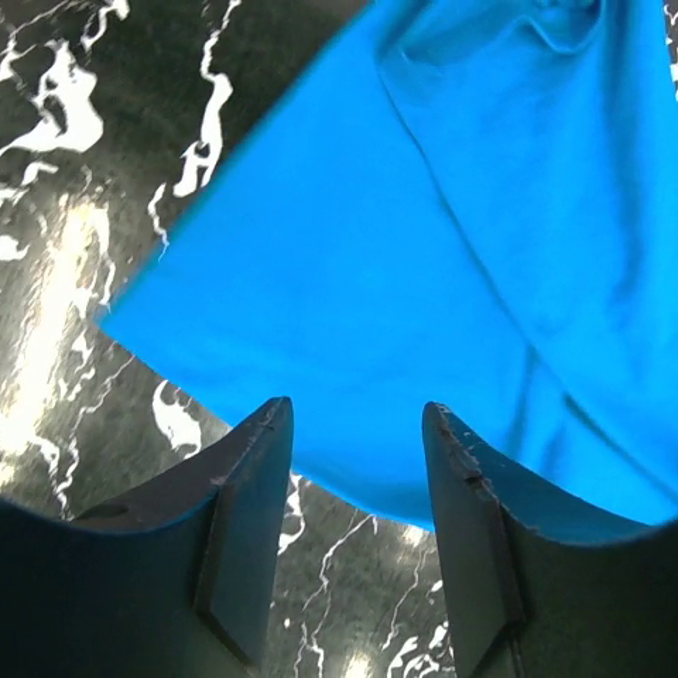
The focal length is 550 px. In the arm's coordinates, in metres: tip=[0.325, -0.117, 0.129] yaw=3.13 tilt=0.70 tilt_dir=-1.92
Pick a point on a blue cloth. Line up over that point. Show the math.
Blue cloth: at (465, 222)
Where the gripper would land: (293, 333)
Offset right in the picture: about 0.082 m
Offset up in the picture: about 0.052 m
Picture right, in the arm's axes = (cos(yaw), sin(yaw)) = (cos(3.13), sin(3.13)) = (-1.000, 0.012)
Picture up, in the arm's axes = (-sin(yaw), cos(yaw)) = (-0.012, -1.000)
Move = offset right * picture right + offset up * picture up = 0.082 * (-1.000, 0.012) + 0.052 * (-0.012, -1.000) = (-0.083, -0.051) m
Target = tip + move = (0.325, -0.117) + (-0.083, -0.051) = (0.242, -0.168) m
Length of the move = sqrt((-0.083)^2 + (-0.051)^2) = 0.097 m
Lined up to begin with (within 0.02 m)? 0.097 >= 0.02, so no
